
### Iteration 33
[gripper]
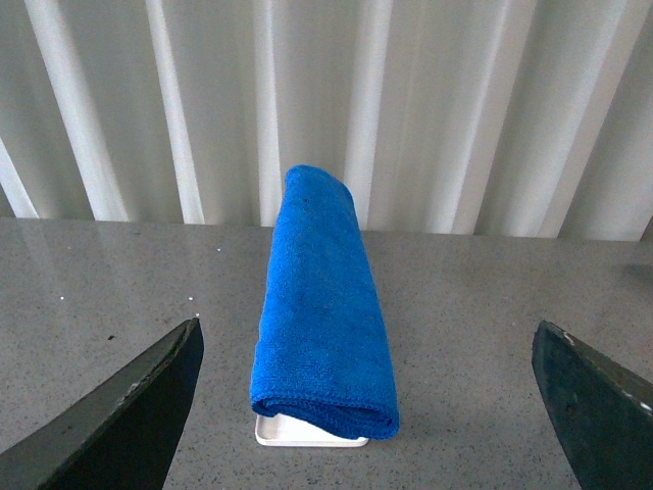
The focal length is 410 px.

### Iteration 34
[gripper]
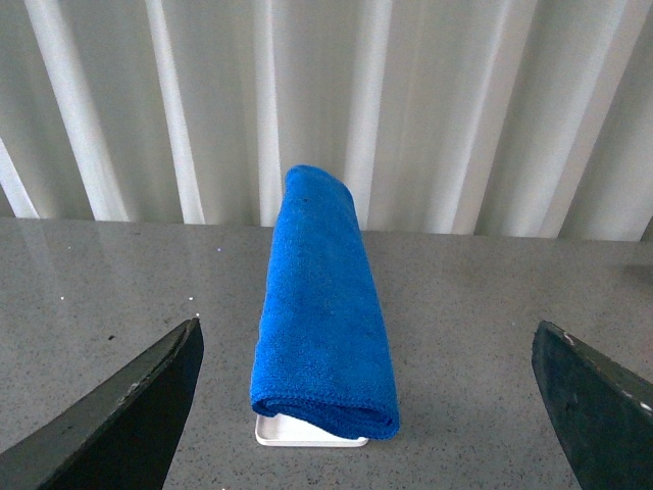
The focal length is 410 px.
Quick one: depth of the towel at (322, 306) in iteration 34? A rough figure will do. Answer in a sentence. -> The z-distance from the camera to the towel at (322, 306) in iteration 34 is 33 cm.
